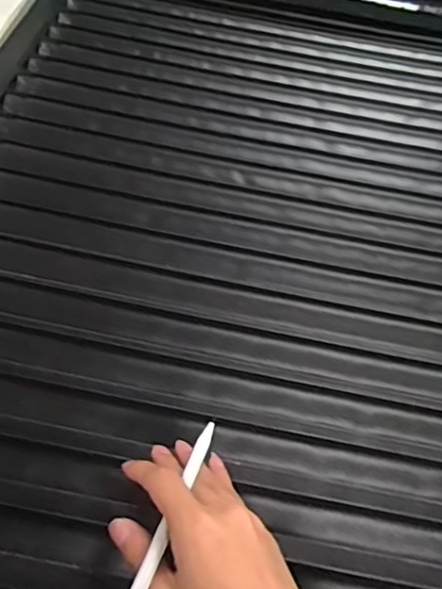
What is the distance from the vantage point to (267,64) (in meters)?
0.902

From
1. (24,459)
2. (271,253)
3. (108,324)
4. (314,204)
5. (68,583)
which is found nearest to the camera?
(68,583)

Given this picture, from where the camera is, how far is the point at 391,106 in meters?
0.894

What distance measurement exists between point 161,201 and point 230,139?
154 millimetres

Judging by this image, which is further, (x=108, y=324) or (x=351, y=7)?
(x=351, y=7)

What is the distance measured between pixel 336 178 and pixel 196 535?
0.528 meters

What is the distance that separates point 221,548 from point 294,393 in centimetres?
20.3

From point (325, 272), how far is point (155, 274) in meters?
0.173

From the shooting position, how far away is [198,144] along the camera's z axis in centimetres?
74.0

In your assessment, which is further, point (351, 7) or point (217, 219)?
point (351, 7)

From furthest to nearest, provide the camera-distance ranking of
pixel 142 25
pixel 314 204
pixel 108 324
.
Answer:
1. pixel 142 25
2. pixel 314 204
3. pixel 108 324

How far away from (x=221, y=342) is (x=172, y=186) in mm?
215

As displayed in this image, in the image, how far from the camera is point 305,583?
1.387 ft

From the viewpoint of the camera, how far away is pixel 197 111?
793 mm

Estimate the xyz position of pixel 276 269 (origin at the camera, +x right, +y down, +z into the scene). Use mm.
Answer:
(54, -25, 602)

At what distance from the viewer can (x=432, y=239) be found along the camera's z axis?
26.62 inches

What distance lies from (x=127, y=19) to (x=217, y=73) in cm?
17.5

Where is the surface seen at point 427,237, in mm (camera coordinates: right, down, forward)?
(225, -62, 679)

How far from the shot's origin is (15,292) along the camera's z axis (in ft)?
1.775

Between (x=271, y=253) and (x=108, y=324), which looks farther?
(x=271, y=253)

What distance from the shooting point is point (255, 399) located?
0.504 meters

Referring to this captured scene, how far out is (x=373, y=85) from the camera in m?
0.916

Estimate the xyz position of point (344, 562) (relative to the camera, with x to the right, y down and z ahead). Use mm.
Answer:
(88, 193, 437)
